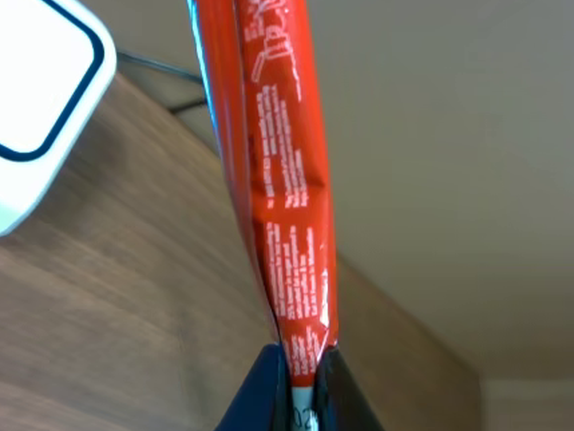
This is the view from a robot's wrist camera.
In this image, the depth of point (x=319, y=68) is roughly 30 cm.
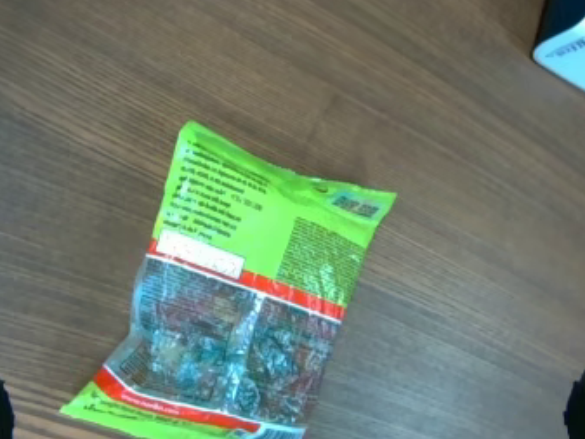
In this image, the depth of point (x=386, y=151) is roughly 37 cm.
